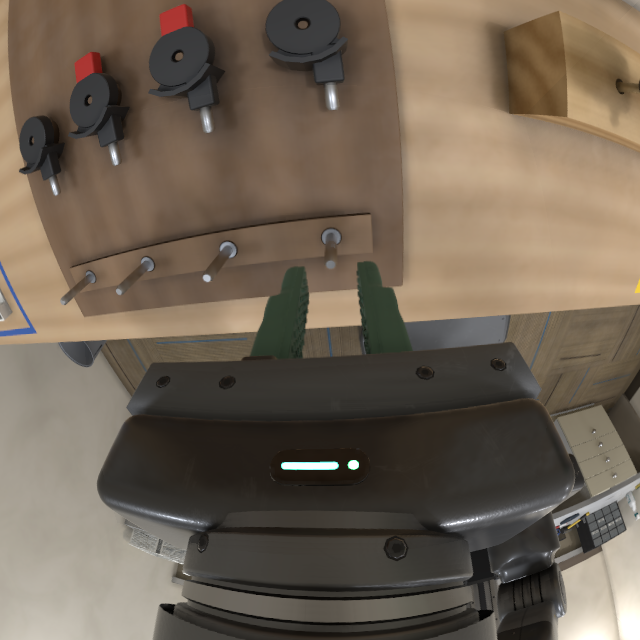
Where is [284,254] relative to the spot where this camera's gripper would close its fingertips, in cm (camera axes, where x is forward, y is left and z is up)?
(6.1, 3.4, 2.8)

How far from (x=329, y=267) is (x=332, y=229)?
0.05 metres

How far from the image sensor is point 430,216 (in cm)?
21.3

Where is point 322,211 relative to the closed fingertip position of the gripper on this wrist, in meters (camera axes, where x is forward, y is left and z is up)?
(0.046, 0.005, 0.057)

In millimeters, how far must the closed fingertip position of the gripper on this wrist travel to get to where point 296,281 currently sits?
26

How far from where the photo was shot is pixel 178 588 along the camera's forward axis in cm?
154.2

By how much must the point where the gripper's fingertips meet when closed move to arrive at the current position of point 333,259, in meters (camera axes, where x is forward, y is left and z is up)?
(0.012, -0.001, 0.014)

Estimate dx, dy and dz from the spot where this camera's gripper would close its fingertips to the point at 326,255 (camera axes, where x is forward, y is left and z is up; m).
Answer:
(0.016, 0.003, 0.017)

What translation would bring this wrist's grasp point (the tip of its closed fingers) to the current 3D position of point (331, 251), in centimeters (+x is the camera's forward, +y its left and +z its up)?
(1.9, 0.0, 2.0)

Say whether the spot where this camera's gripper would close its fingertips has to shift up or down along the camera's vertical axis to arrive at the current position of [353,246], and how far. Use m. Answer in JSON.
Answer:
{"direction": "up", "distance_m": 0.033}

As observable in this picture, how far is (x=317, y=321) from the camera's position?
277mm

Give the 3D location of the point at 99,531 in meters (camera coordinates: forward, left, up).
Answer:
(1.075, 1.260, -1.209)

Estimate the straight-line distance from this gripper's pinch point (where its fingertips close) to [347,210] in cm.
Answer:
7.4

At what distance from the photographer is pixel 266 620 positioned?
0.085 feet

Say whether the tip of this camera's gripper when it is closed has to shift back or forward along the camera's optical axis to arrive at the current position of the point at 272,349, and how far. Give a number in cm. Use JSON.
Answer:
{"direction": "back", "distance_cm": 6.0}

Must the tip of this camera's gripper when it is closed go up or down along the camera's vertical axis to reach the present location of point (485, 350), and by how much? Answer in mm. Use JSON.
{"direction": "down", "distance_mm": 30}

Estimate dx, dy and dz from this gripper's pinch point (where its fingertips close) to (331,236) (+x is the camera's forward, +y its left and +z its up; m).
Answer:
(0.041, -0.001, 0.036)

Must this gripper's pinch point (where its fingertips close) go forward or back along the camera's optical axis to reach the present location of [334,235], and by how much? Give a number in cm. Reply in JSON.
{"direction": "forward", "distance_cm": 4.5}
